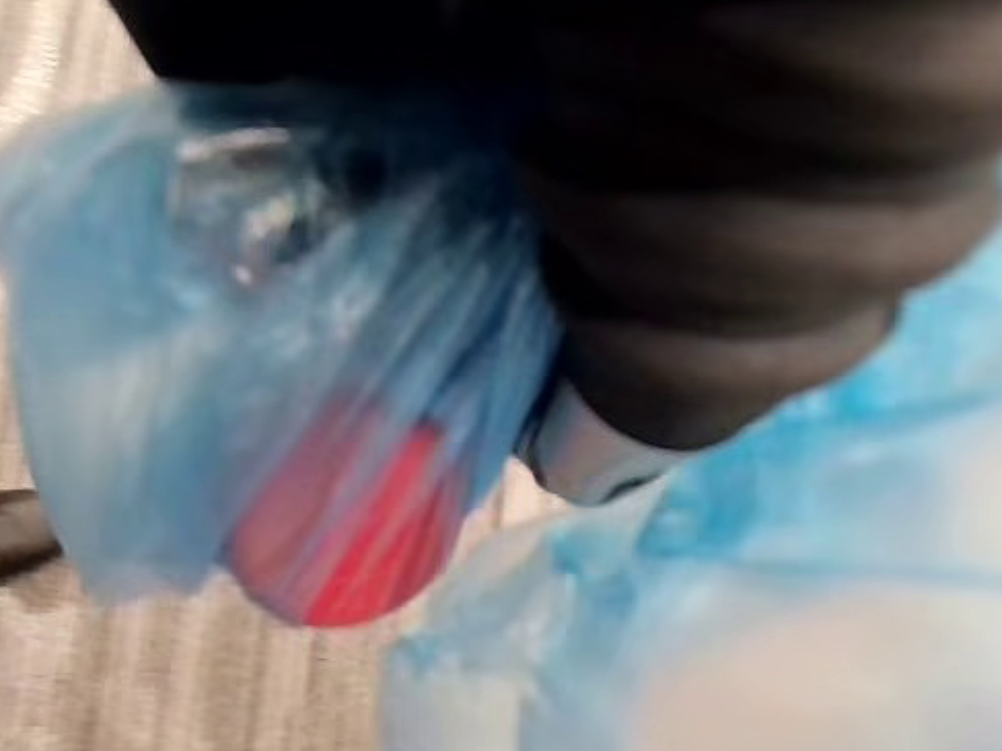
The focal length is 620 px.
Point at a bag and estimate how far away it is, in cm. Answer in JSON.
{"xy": [284, 332], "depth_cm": 7.1}
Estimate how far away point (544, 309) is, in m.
0.073
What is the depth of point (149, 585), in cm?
8.8
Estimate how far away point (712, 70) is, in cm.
4.6
